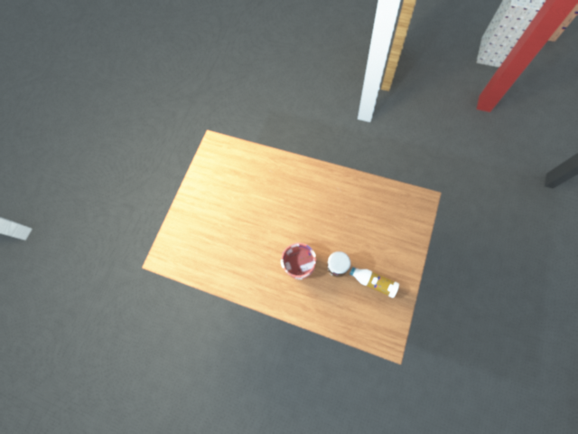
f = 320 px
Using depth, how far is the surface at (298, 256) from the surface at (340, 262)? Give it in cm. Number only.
19.0
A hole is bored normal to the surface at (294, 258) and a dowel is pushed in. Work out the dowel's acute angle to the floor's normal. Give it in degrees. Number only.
1
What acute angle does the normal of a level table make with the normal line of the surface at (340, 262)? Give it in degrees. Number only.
0
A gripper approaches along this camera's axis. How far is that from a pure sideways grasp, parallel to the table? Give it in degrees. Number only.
71
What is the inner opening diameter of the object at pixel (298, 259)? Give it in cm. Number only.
11.3
